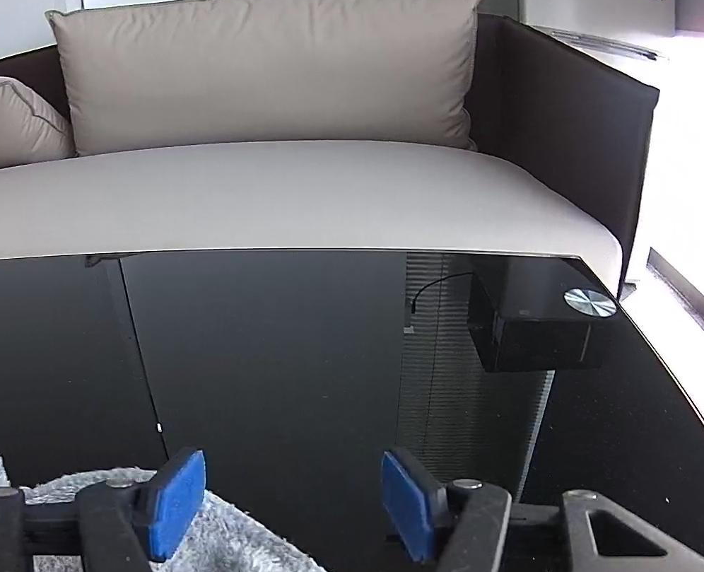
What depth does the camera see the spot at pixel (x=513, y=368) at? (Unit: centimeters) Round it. 27 centimeters
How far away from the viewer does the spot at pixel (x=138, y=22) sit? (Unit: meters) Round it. 1.01 meters
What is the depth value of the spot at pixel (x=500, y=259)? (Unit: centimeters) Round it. 40 centimeters
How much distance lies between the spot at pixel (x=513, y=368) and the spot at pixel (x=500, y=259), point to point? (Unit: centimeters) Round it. 15 centimeters
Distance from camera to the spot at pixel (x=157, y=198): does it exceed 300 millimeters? yes
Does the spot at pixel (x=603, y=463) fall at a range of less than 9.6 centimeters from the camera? no
